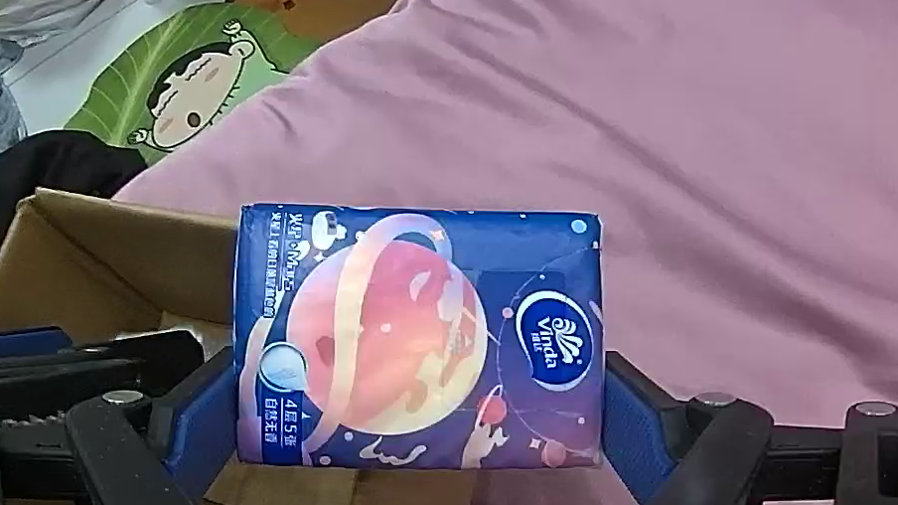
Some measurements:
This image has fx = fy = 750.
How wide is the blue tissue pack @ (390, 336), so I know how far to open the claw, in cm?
4.4 centimeters, roughly.
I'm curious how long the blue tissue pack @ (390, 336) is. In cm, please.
About 6.4 centimeters.
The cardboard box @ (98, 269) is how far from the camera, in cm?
Around 27.1 centimeters.
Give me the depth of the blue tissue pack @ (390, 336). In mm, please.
124 millimeters or so.
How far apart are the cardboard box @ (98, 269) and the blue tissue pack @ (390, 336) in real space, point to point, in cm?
Looks like 19.1 centimeters.
